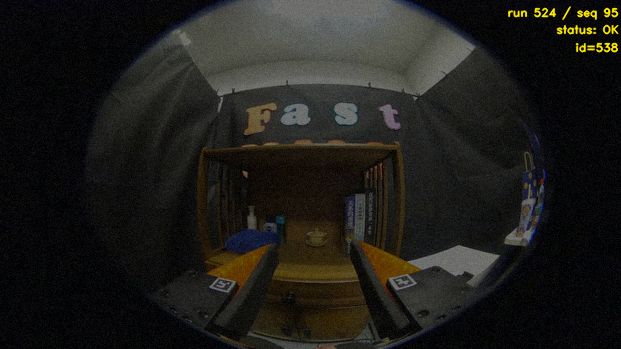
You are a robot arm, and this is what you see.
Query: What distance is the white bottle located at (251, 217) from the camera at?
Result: 27.2 in
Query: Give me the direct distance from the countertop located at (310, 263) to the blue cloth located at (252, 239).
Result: 9.2 in
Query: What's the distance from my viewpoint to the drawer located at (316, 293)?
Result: 12.9 in
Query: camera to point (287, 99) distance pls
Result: 48.3 in
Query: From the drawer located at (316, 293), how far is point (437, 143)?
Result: 54.3 in
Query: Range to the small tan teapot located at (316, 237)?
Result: 24.2 in
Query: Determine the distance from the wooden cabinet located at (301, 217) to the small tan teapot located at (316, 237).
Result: 6.1 in
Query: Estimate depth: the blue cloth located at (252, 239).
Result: 20.4 in
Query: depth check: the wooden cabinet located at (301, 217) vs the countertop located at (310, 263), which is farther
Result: the wooden cabinet
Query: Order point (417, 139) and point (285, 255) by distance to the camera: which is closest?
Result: point (285, 255)
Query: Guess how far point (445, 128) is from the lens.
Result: 34.7 in
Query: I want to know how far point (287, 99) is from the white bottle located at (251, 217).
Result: 45.9 in
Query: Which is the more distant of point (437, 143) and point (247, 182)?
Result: point (437, 143)
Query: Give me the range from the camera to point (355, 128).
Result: 44.1 in
